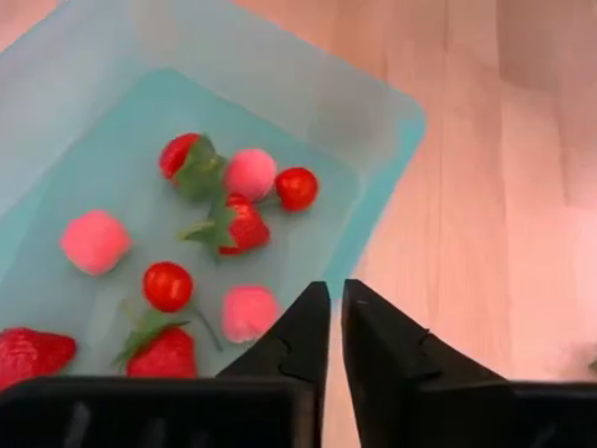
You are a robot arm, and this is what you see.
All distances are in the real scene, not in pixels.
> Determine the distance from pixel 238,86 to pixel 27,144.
around 13 centimetres
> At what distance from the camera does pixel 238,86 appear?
around 27 centimetres
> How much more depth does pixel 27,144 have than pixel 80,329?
around 3 centimetres
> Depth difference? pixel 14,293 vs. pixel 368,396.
around 13 centimetres
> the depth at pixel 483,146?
around 30 centimetres
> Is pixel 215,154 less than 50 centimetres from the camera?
yep
